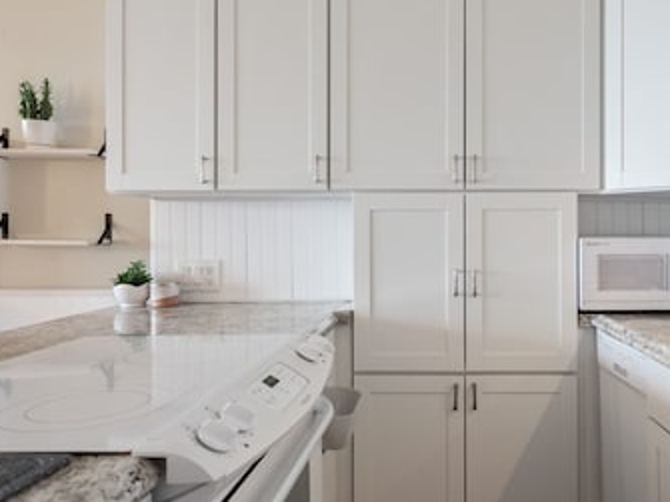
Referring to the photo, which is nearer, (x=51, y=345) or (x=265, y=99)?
(x=51, y=345)

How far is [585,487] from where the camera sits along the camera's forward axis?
6.54 ft

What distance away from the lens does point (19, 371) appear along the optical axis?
1288mm

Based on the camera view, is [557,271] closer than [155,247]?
Yes

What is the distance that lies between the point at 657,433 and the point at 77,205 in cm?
260

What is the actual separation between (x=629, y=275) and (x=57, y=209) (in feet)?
8.34

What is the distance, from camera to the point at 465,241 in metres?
2.07

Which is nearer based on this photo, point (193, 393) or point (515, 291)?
point (193, 393)

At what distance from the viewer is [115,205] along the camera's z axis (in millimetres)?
2859

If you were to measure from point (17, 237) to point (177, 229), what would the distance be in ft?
2.71

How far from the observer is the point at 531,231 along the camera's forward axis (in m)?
2.03

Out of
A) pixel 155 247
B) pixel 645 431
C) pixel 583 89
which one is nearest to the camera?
pixel 645 431

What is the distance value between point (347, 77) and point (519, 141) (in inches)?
26.7

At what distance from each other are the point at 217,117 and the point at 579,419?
1.76 m

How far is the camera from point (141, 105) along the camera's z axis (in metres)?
2.31

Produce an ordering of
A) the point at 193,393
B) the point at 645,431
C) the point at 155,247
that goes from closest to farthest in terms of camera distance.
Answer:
the point at 193,393 < the point at 645,431 < the point at 155,247

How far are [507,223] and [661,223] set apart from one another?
31.4 inches

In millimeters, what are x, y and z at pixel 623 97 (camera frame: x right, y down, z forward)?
(1037, -555, 1909)

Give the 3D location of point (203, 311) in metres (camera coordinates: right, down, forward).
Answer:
(-0.49, 0.23, 2.38)

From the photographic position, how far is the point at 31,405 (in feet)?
3.33

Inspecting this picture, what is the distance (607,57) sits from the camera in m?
1.95

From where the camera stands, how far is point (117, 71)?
231cm

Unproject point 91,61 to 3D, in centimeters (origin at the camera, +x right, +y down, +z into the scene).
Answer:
(-109, -88, 286)
